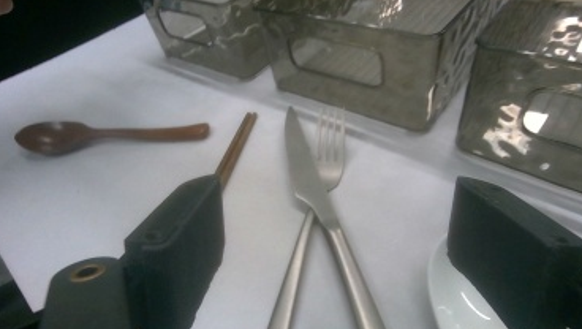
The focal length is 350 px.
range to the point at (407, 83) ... 8.9 in.
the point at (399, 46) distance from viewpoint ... 8.4 in.
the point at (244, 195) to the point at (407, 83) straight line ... 5.3 in.
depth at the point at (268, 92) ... 12.9 in.
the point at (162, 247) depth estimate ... 2.5 in.
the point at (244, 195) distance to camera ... 9.5 in.
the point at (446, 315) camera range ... 5.9 in.
